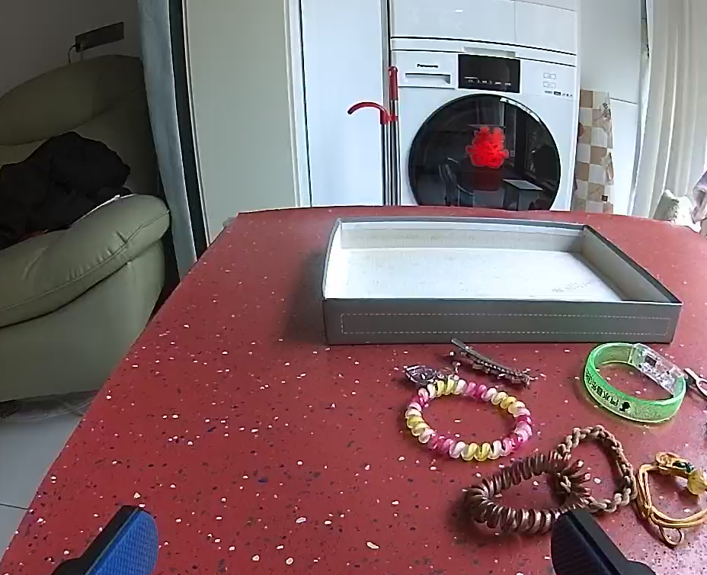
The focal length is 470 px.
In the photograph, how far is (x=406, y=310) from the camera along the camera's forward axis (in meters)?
0.323

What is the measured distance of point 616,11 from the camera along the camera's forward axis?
130.4cm

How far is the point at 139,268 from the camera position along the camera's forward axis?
1031mm

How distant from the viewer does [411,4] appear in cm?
122.5

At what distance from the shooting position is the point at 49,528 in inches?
7.27

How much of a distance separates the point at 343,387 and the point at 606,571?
22.8 cm

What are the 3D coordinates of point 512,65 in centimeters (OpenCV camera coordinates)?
(47.6, -70.0, 128.1)

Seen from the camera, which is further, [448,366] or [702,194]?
[702,194]

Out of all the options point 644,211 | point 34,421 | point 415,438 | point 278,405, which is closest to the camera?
point 415,438

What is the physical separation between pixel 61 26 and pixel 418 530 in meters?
2.440

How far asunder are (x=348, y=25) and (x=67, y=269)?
1039 mm

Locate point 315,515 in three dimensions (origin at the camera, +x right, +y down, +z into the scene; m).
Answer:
(-0.018, 0.105, 0.199)

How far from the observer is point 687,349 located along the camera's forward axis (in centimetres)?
32.0

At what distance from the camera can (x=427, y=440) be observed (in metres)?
0.238

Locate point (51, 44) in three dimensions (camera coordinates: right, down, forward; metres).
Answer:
(-1.389, -1.231, 1.677)

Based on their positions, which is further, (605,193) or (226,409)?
(605,193)

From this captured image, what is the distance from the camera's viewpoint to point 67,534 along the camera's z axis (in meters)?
0.183

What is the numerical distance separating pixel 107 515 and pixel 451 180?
4.590ft

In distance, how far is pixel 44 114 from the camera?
52.36 inches

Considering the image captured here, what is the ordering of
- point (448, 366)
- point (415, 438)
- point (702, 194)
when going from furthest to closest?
point (702, 194) > point (448, 366) > point (415, 438)

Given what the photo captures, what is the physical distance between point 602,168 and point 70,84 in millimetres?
1870

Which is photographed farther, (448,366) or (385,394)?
(448,366)

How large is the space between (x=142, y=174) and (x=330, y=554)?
1.462 meters
